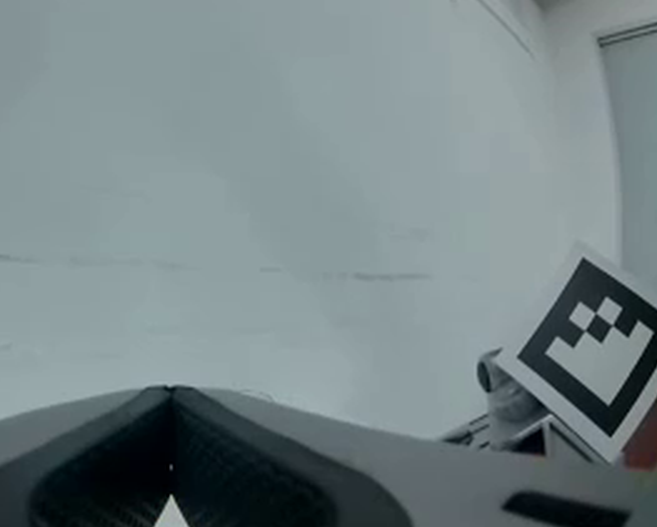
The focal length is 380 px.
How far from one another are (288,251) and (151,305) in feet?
0.945

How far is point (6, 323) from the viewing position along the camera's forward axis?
15.01 inches

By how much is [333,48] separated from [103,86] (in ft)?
1.779

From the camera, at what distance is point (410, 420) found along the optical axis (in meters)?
1.116

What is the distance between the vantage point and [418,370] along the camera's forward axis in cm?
111.1

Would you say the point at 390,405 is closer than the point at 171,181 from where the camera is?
No

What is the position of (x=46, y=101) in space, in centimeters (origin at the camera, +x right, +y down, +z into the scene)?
(-37.7, -22.7, 38.7)

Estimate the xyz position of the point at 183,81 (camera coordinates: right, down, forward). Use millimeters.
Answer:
(-221, -303, 543)

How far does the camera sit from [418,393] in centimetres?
112.5

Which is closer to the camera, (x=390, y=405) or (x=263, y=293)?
(x=263, y=293)

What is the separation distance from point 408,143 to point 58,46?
0.853m

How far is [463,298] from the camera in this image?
127.1 cm

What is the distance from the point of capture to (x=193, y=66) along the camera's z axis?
1.818ft

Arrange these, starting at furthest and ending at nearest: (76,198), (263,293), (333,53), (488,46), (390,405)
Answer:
1. (488,46)
2. (390,405)
3. (333,53)
4. (263,293)
5. (76,198)

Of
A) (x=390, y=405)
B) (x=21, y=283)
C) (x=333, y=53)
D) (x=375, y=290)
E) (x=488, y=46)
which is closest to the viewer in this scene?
(x=21, y=283)

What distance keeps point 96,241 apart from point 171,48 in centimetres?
34.7

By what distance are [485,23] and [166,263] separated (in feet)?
5.355

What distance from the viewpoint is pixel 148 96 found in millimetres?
501

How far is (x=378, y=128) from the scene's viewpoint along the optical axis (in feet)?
3.001

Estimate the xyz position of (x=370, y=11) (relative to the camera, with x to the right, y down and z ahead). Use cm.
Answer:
(15.5, -63.8, 90.1)

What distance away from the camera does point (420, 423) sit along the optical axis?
116.3 centimetres

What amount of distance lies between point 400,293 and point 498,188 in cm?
70.6

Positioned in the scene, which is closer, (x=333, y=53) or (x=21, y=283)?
(x=21, y=283)
